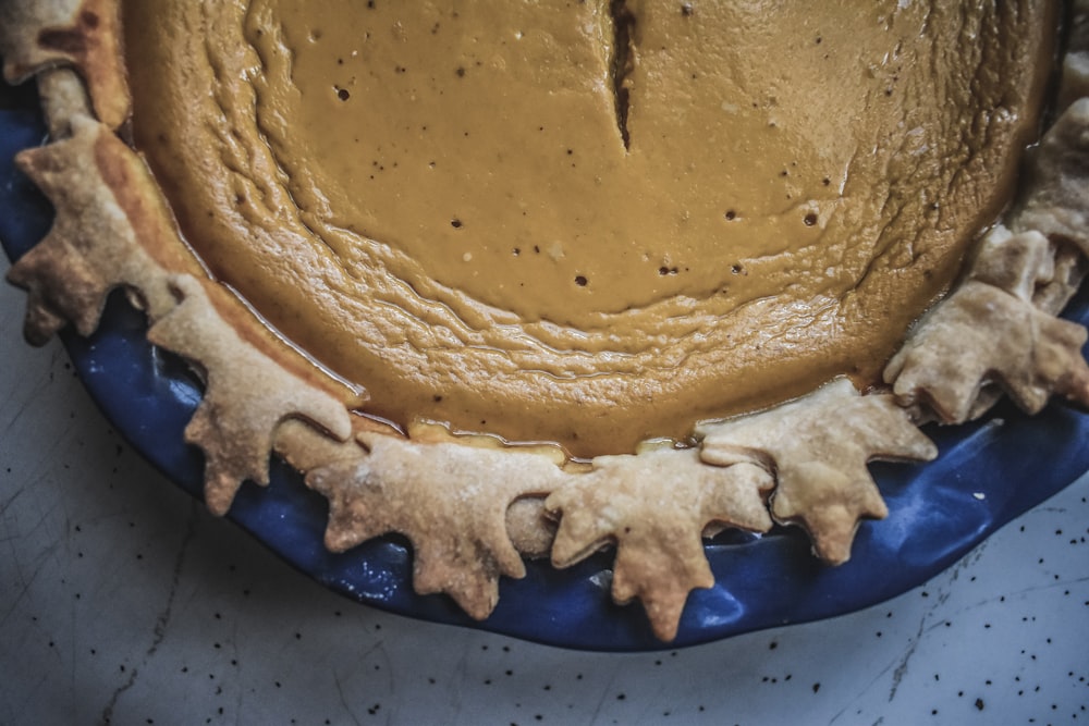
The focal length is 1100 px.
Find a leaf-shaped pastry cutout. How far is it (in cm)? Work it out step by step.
Position in the image: (437, 509)
Endpoints: (306, 479), (504, 525)
Size in the image = sqrt((504 - 306)^2 + (525 - 479)^2) = 203 px
Real size ≈ 4.6 cm
Distance from the camera = focal length * real size / size in the image = 1100 * 4.6 / 203 = 24.9 cm
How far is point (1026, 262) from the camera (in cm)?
25.6
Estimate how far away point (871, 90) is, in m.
0.276
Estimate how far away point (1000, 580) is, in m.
0.309
